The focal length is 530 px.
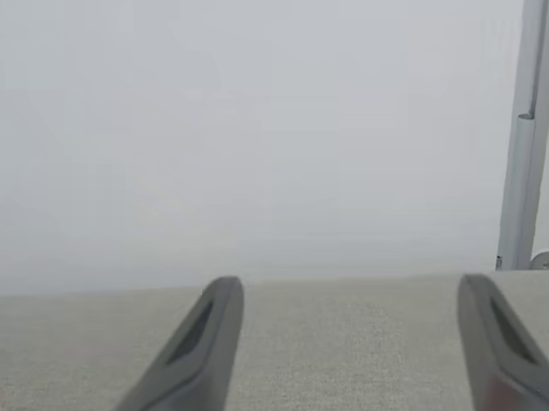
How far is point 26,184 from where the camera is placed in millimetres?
634

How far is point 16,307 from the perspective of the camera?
19.93 inches

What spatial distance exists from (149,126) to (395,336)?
35.6 cm

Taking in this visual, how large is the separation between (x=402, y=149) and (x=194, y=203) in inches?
9.73

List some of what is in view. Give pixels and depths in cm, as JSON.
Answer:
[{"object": "pale wall", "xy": [81, 30], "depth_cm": 56.4}, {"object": "vertical white post", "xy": [537, 41], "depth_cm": 57.7}]

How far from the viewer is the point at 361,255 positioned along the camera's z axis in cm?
65.4

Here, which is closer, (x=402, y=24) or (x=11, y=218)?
(x=402, y=24)

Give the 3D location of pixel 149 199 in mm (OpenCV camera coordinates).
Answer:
(-141, -7, 635)

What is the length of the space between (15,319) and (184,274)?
21.9 cm

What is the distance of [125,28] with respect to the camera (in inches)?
22.08

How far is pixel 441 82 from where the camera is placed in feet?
1.852

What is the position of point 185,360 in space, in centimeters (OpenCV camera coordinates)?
(-1.4, 2.6, 9.1)

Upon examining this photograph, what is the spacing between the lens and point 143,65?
0.575m

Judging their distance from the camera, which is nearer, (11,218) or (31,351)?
(31,351)

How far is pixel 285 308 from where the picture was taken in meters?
0.446

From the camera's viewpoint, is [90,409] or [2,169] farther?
[2,169]

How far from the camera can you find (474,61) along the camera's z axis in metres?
0.553

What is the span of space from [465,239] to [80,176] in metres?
0.459
